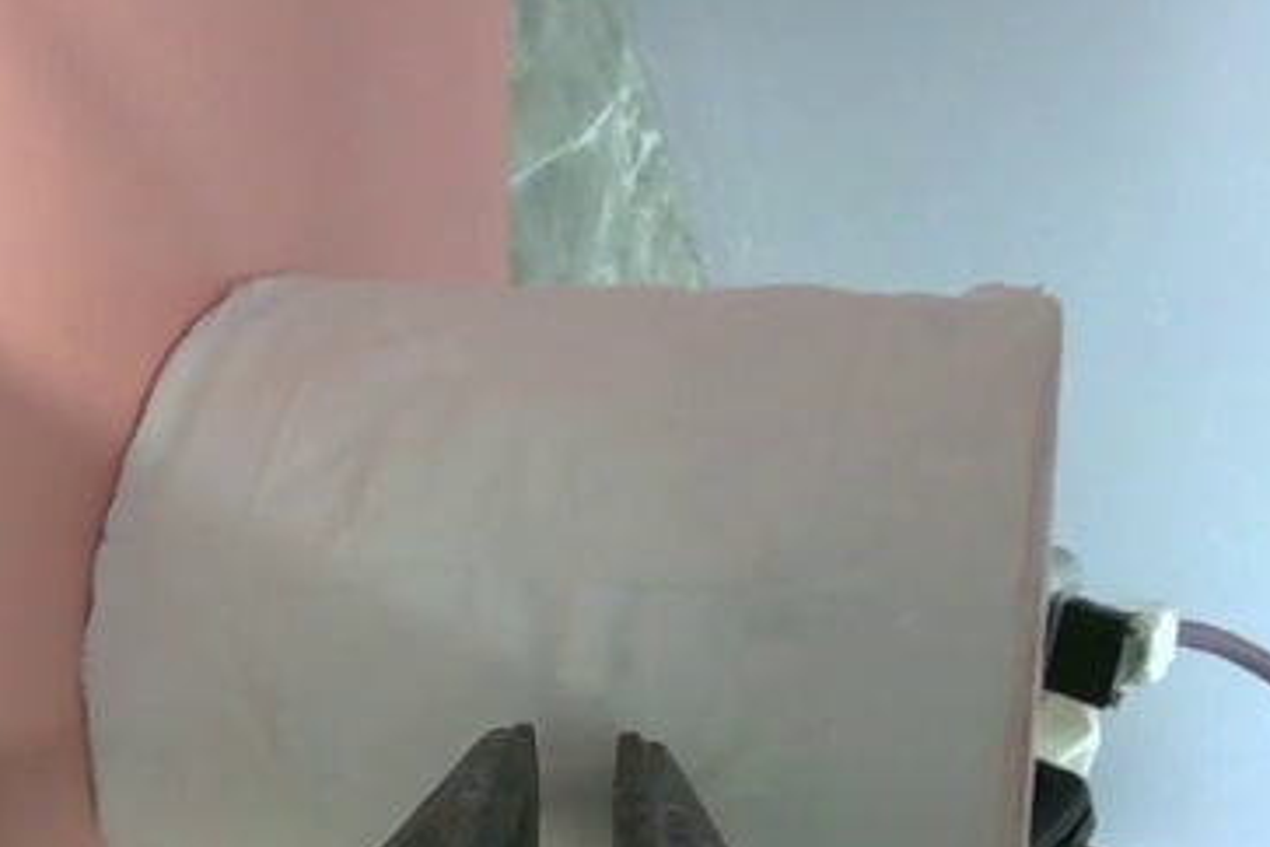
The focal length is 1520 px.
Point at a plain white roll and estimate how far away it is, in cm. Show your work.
Location: (593, 516)
Edge pixels: (88, 666), (1033, 683)
Apparent size = sqrt((1033 - 88)^2 + (683 - 666)^2) = 945 px
Real size ≈ 10.2 cm
Distance from the camera = focal length * real size / apparent size = 1520 * 10.2 / 945 = 16.4 cm
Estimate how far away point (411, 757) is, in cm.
15.9
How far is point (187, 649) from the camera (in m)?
0.17
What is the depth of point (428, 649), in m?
0.16
